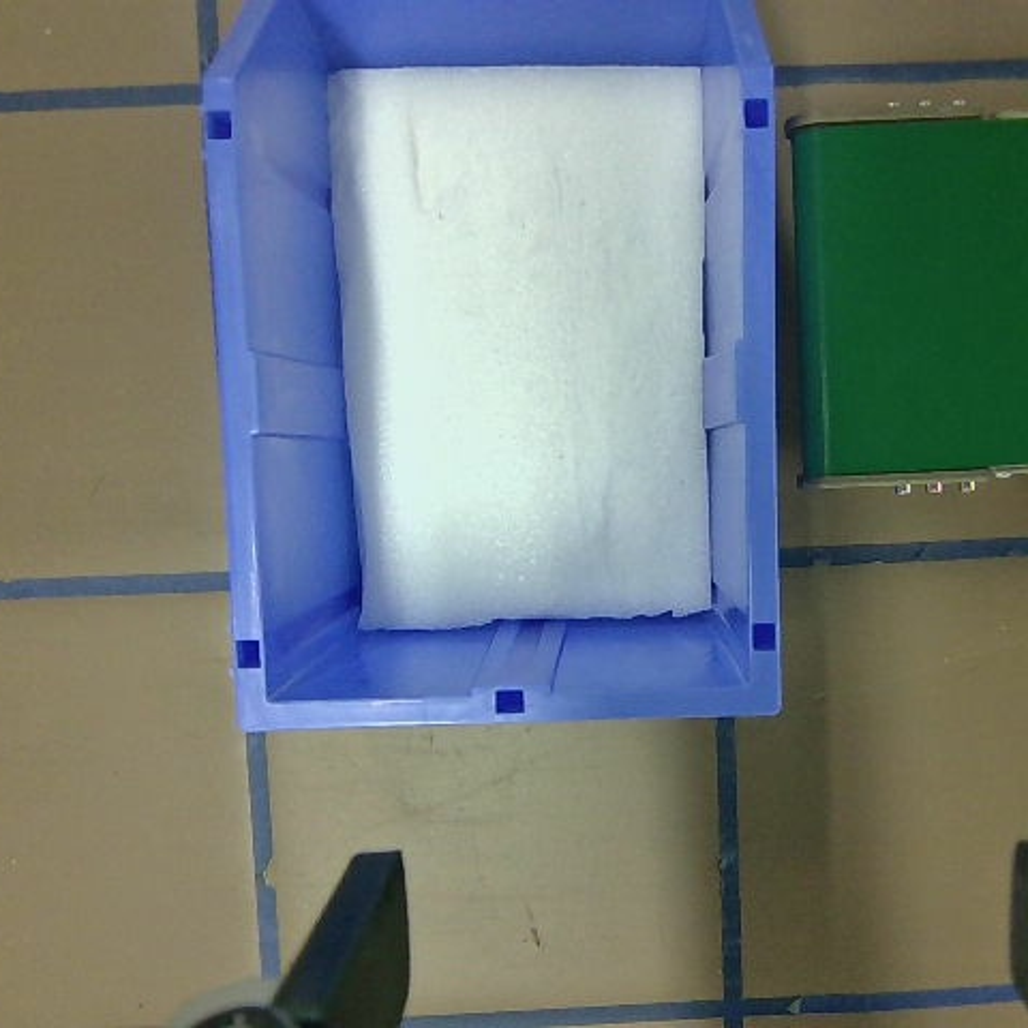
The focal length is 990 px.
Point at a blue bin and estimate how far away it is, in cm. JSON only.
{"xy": [307, 673], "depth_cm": 40.1}
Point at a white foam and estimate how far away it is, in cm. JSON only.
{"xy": [521, 204], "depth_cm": 46.0}
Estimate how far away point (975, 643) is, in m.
0.515
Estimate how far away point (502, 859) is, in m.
0.517
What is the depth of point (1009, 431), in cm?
43.4
